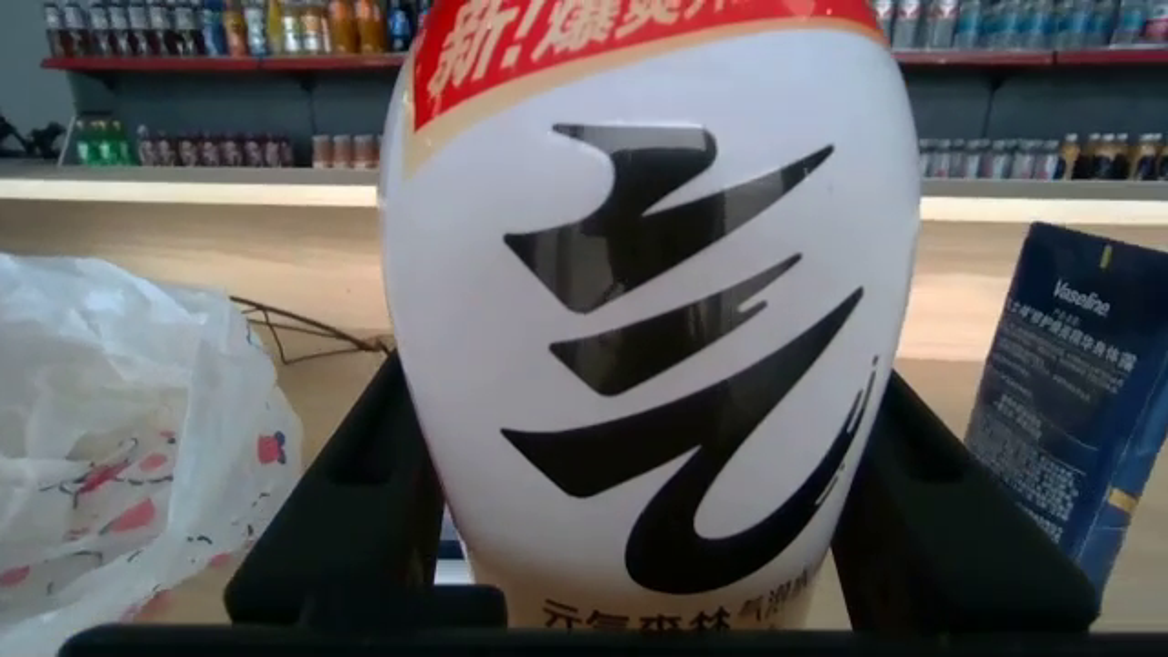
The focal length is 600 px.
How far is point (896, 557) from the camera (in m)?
0.074
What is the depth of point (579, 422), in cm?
6.7
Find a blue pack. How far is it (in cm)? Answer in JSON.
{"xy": [1068, 420], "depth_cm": 24.1}
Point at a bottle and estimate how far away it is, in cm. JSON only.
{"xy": [646, 422], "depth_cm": 6.6}
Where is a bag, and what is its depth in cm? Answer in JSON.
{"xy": [152, 426], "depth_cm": 43.5}
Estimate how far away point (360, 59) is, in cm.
176.4
